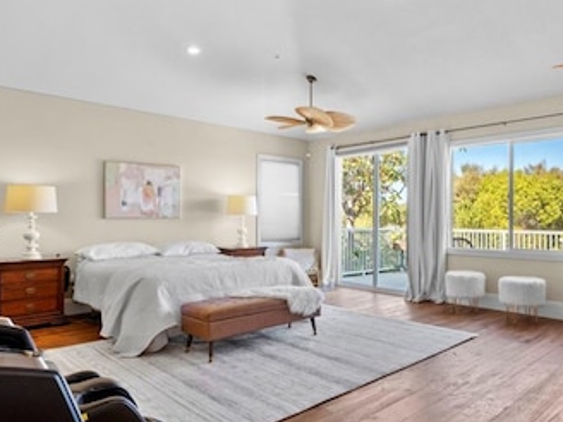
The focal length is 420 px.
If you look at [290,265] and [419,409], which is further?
[290,265]

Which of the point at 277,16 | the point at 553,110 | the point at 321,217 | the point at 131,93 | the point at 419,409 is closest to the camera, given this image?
the point at 419,409

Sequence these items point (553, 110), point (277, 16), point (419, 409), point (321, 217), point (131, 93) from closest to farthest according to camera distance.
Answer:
point (419, 409) → point (277, 16) → point (553, 110) → point (131, 93) → point (321, 217)

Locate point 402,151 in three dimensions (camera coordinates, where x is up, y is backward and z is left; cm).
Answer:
(94, -647, -195)

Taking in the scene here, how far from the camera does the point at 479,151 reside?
5553mm

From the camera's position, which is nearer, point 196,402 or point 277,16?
point 196,402

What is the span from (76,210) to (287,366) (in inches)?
145

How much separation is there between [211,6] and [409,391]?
3.39 m

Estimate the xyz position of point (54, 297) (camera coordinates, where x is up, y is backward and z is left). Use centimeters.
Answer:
(-95, -508, 242)

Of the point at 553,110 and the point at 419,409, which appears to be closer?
the point at 419,409

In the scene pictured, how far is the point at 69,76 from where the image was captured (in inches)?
201

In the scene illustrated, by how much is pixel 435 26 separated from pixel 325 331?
3.11m

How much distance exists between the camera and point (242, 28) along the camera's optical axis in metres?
3.97

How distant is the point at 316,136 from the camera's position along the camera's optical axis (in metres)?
7.63

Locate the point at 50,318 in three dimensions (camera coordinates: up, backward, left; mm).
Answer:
(-1174, -5053, 2444)

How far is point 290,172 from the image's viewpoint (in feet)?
25.4

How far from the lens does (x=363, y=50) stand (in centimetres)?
417

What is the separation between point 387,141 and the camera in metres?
6.47

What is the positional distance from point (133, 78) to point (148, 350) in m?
3.06

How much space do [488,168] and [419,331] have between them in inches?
104

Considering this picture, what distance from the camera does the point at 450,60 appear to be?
4.18 m

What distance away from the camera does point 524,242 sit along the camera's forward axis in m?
5.07

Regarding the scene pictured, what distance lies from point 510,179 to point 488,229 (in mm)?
742
